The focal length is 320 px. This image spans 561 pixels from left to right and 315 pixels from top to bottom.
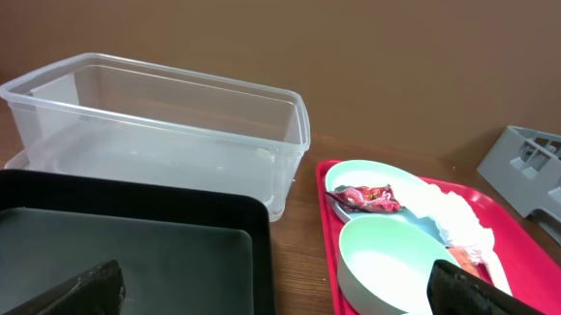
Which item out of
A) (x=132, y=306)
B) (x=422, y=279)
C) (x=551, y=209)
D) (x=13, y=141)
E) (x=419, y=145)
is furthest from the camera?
(x=419, y=145)

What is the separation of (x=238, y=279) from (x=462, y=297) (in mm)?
242

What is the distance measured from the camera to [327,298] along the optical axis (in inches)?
11.59

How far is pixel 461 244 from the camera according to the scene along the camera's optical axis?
36.1 centimetres

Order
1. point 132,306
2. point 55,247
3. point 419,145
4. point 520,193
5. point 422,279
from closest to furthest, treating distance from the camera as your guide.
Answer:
point 132,306 → point 55,247 → point 422,279 → point 520,193 → point 419,145

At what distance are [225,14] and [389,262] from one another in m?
0.448

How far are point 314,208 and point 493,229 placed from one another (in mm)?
271

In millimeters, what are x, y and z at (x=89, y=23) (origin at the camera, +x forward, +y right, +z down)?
(533, -325, -227)

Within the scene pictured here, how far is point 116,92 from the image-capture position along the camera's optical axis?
462mm

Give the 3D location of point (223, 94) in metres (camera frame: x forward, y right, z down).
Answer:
(0.470, -0.085, -0.094)

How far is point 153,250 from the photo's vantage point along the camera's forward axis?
29.8 centimetres

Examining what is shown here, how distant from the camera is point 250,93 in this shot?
18.52 inches

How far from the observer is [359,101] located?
1.933ft

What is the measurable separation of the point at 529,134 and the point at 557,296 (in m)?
0.353

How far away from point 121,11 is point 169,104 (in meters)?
0.196

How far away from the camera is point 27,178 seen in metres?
0.298

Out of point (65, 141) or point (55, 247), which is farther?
point (65, 141)

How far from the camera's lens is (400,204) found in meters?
0.418

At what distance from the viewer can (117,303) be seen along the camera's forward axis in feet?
0.299

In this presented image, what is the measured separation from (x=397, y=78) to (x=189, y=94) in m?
0.362

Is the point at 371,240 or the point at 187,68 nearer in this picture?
the point at 371,240

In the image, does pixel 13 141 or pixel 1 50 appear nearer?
pixel 13 141

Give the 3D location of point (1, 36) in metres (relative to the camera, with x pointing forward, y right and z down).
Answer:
(0.548, -0.489, -0.212)
